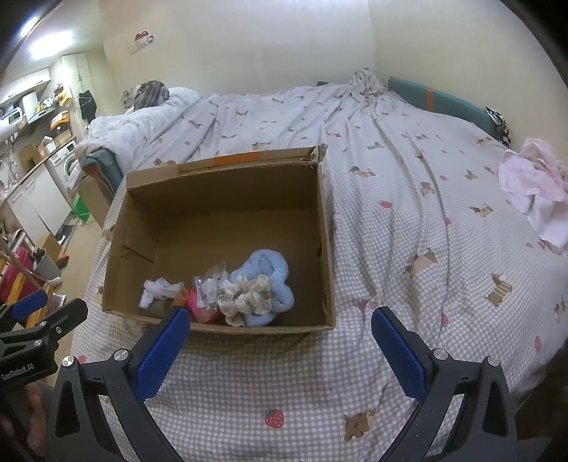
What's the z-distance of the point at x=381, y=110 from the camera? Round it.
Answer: 86 centimeters
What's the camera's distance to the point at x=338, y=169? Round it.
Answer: 48 centimeters
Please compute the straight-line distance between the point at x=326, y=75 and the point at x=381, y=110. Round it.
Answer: 79 centimeters
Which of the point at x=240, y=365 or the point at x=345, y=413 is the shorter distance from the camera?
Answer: the point at x=345, y=413
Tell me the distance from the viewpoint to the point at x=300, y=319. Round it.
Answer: 26 centimeters
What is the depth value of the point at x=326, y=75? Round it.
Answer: 129 centimeters
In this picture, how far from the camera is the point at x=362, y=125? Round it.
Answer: 71 centimeters
